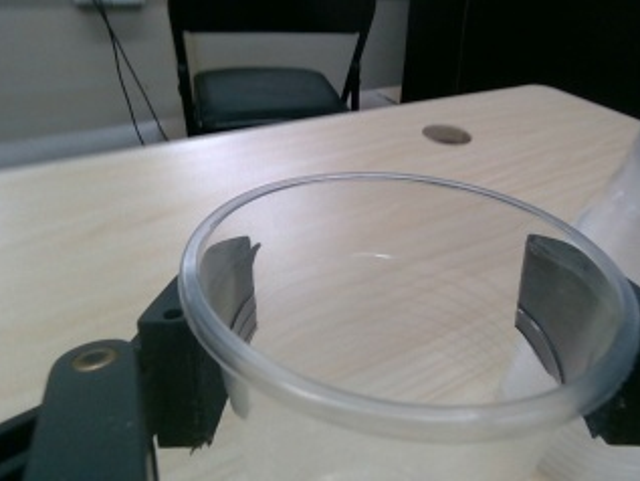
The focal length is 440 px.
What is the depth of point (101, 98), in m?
1.275
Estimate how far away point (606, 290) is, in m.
0.082
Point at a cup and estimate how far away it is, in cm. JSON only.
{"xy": [352, 287], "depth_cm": 16.1}
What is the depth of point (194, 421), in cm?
7.7
